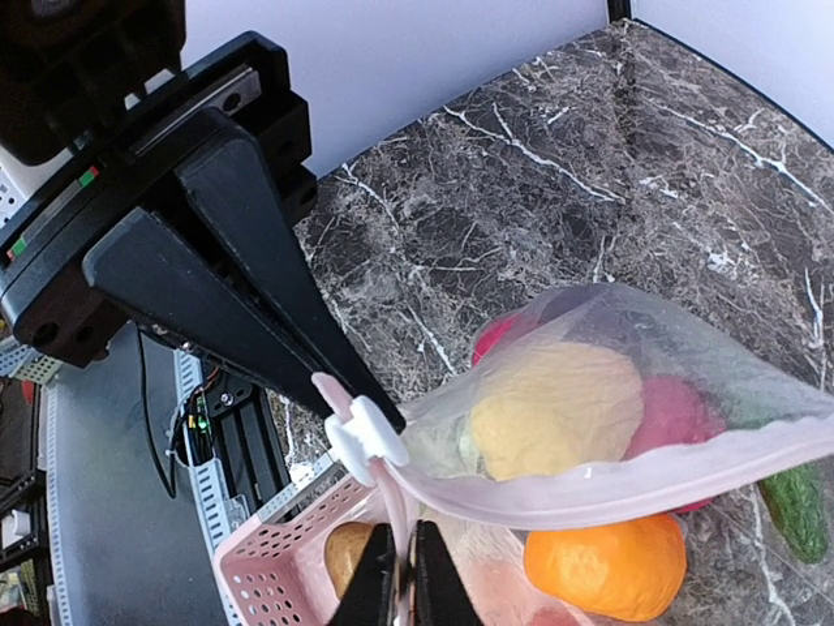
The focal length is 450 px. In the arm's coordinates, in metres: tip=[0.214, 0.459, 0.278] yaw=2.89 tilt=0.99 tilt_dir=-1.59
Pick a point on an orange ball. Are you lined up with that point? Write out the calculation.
Orange ball: pixel (615, 570)
Going straight down, the gripper lands at: (520, 535)
Gap right in the picture ≈ 0.056 m
Gap up in the picture ≈ -0.021 m
Picture right, in the arm's axes = (cos(yaw), sin(yaw)) = (cos(2.89), sin(2.89)) = (-0.969, 0.249)
Picture up, in the arm's axes = (-sin(yaw), cos(yaw)) = (-0.249, -0.969)
Move = gap right * picture right + gap up * picture up = 0.056 * (-0.969, 0.249) + (-0.021) * (-0.249, -0.969) = (-0.049, 0.034) m
Goal = tip + move = (0.214, 0.459) + (-0.049, 0.034) = (0.165, 0.493) m
Length of the move = sqrt((-0.049)^2 + 0.034^2) = 0.060 m
Lined up (within 0.02 m)? 0.060 >= 0.02, so no
